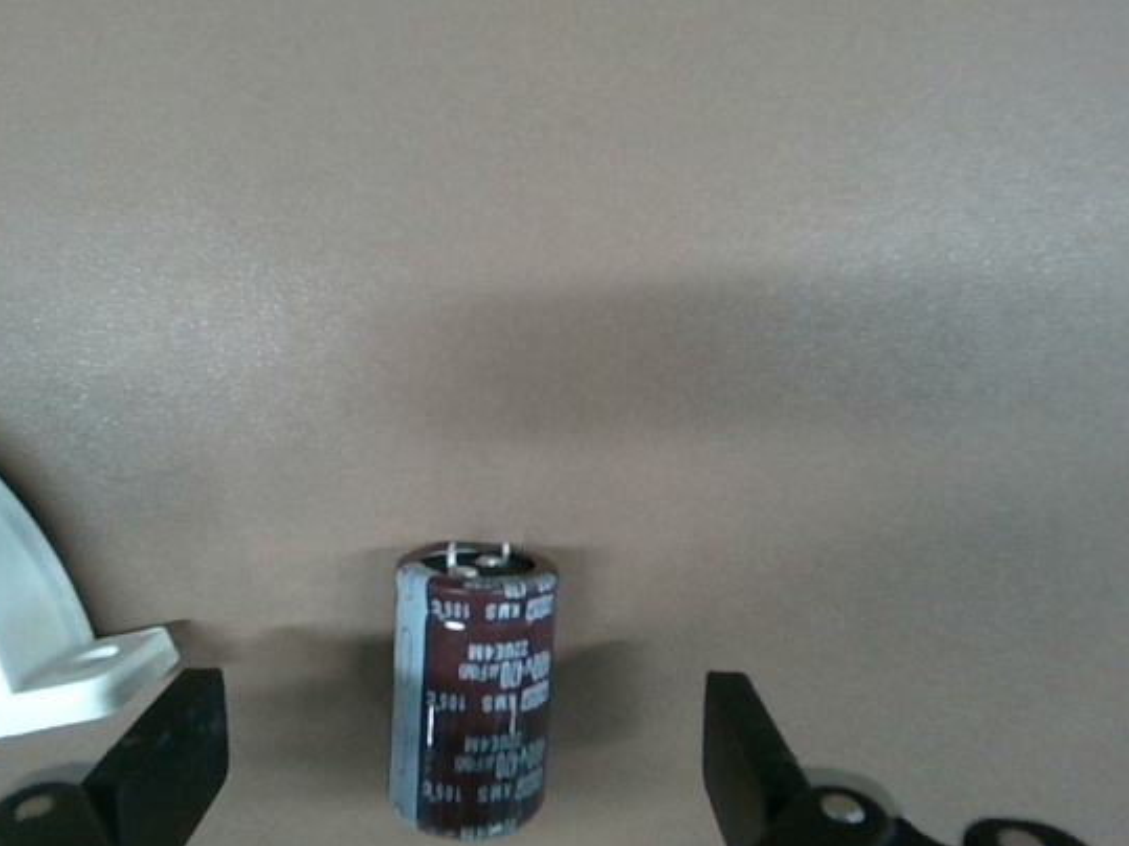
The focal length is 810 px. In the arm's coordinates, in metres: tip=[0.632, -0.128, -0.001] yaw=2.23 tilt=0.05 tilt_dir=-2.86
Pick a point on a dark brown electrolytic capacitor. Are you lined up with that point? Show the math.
Dark brown electrolytic capacitor: at (474, 696)
Where the gripper would land: (464, 715)
Offset right in the image ≈ 0.003 m
Offset up in the image ≈ 0.014 m
Image right, in the arm's axes = (cos(yaw), sin(yaw)) = (cos(2.23), sin(2.23)) = (-0.612, 0.790)
Image up, in the arm's axes = (-sin(yaw), cos(yaw)) = (-0.790, -0.612)
Move = offset right × image right + offset up × image up = 0.003 × (-0.612, 0.790) + 0.014 × (-0.790, -0.612) = (-0.013, -0.006) m
New position = tip + move = (0.632, -0.128) + (-0.013, -0.006) = (0.619, -0.134) m
Length of the move = √((-0.013)² + (-0.006)²) = 0.014 m
Lined up (within 0.02 m)? 0.014 < 0.02, so yes
